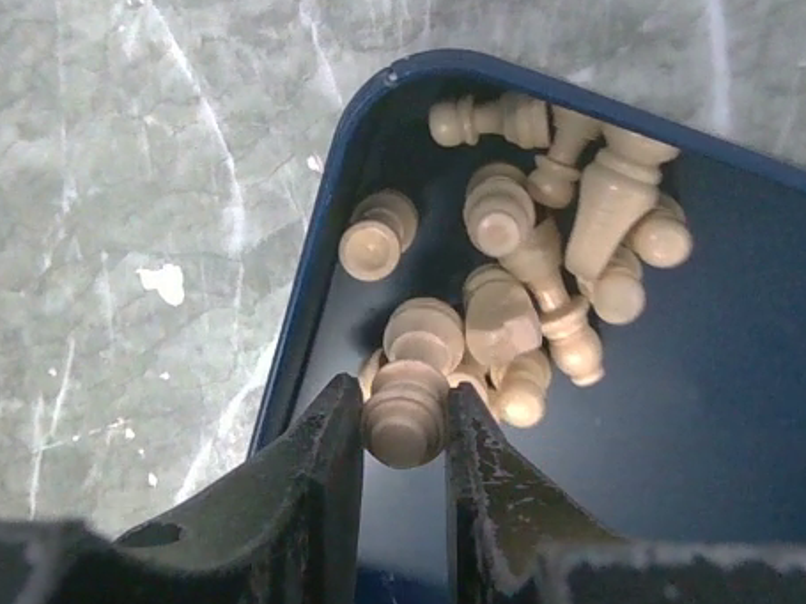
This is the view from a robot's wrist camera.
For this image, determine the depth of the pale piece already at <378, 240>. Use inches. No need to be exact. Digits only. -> 6
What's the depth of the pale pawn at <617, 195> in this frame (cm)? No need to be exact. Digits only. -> 16
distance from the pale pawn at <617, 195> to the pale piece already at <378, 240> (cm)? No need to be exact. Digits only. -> 5
